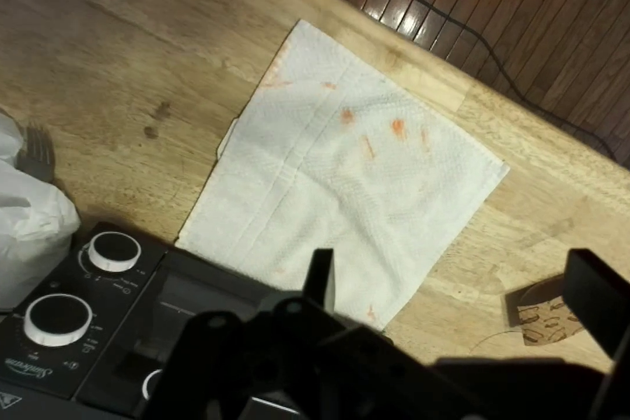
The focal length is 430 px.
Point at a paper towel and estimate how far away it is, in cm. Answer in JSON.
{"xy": [350, 174], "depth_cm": 46.7}
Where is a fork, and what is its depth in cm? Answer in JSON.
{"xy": [37, 159], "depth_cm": 43.3}
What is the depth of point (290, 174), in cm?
46.1
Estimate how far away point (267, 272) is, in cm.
50.9
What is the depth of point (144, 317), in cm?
39.7
